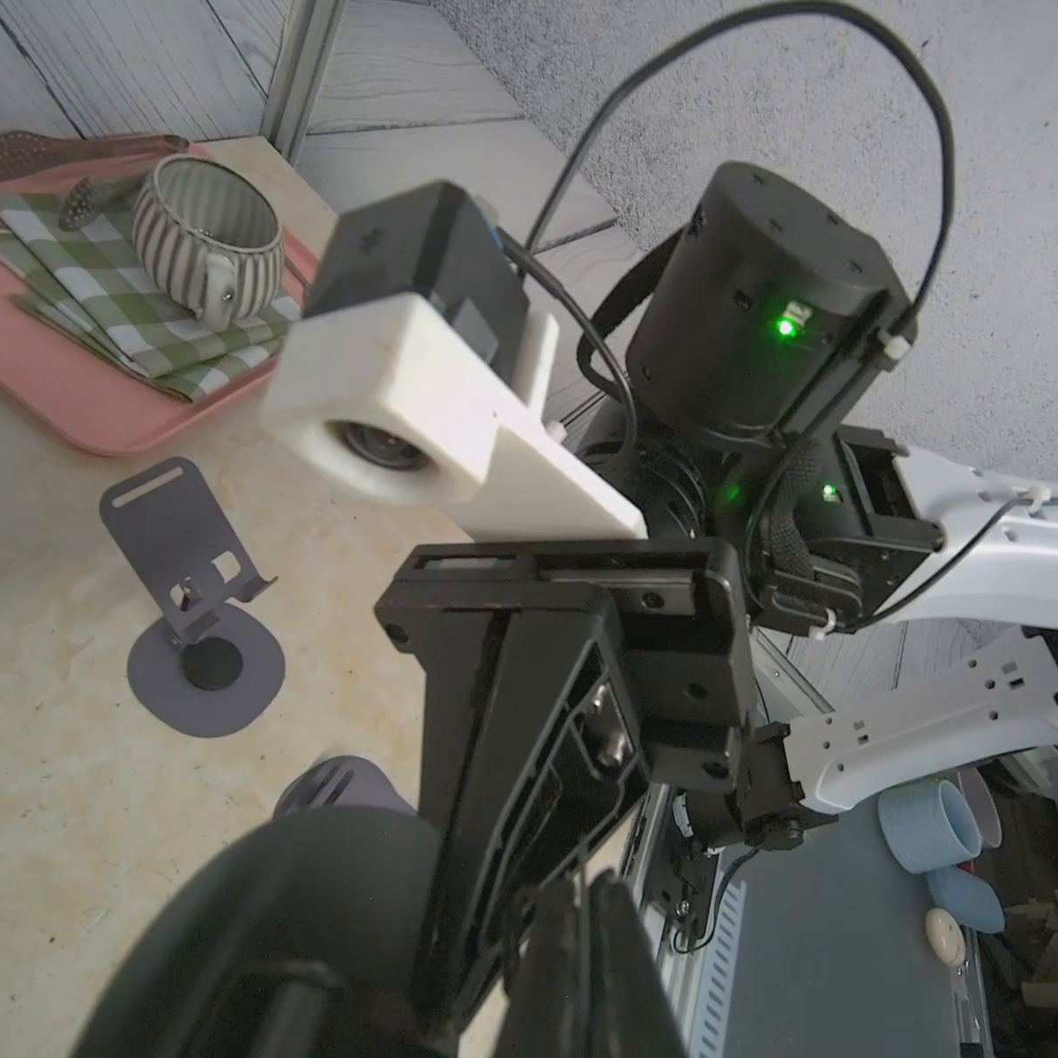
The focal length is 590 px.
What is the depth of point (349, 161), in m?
0.653
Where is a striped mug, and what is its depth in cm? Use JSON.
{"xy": [232, 266], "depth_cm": 43.2}
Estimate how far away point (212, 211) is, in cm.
45.5
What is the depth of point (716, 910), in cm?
54.9
